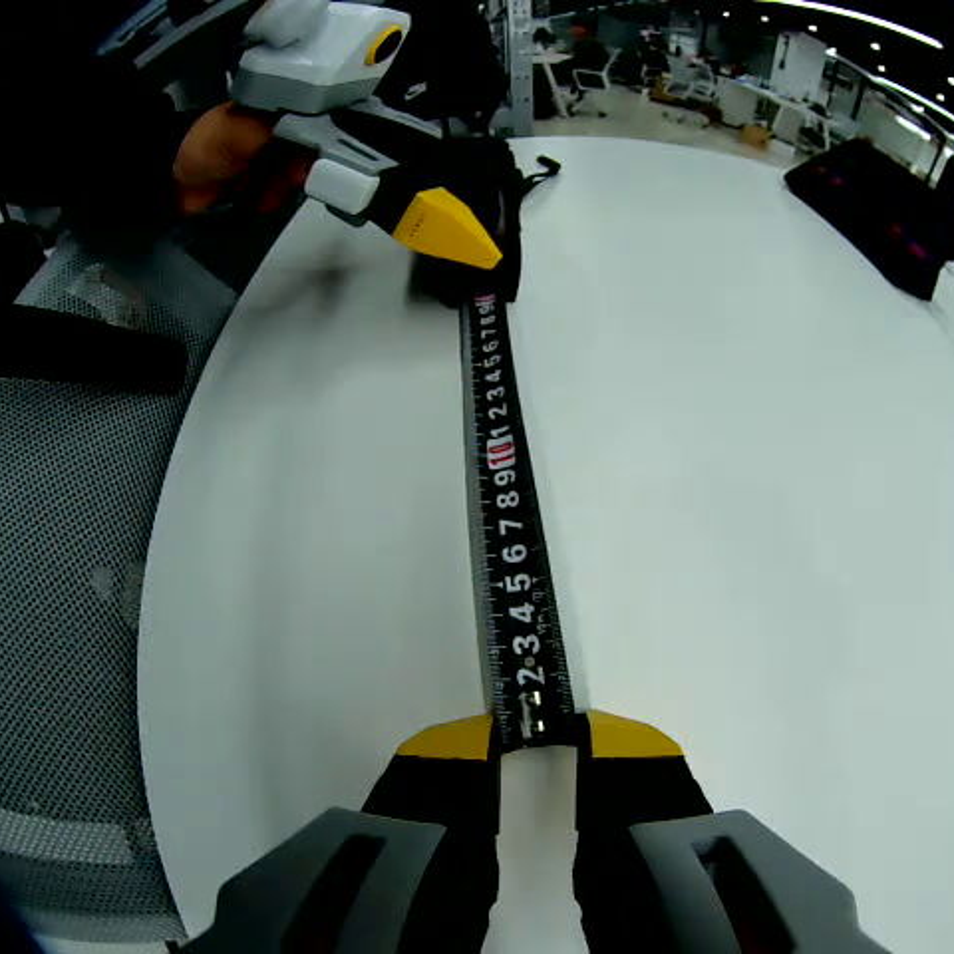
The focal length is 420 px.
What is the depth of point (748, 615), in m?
0.137
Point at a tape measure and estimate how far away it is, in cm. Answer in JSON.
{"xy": [519, 627], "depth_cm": 11.6}
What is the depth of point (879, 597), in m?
0.136
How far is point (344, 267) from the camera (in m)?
0.241
